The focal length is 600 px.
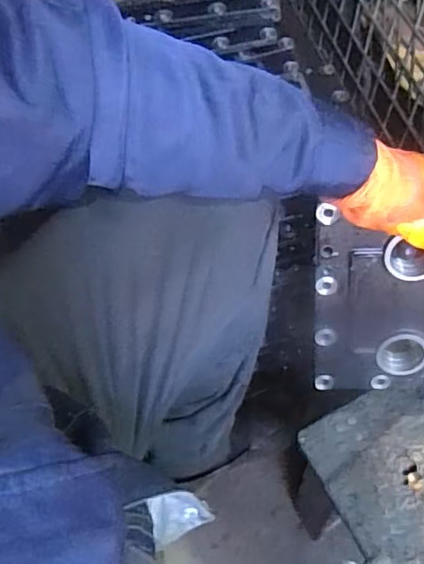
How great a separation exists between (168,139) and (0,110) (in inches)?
4.08

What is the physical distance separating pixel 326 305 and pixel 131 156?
0.257 m

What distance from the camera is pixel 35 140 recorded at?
30.2cm

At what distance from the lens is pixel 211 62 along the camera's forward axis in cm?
35.9

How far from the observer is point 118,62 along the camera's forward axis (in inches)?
13.10

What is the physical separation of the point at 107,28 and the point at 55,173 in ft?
0.263

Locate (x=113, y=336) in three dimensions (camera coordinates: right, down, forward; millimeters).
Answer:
(-61, 37, 414)

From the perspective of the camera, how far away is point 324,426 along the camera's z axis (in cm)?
58.3

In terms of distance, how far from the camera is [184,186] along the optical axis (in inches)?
15.04

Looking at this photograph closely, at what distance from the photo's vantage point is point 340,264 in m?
0.515

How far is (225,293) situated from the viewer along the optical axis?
472mm

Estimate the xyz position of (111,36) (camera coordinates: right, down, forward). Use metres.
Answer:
(-0.049, -0.126, 0.331)

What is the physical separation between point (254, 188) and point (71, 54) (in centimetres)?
13.8

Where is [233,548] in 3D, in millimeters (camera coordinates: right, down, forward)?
(34, 373, 832)

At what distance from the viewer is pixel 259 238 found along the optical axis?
46.5 cm

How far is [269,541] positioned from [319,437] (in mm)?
333

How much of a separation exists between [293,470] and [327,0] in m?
0.756

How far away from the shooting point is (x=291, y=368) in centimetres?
76.5
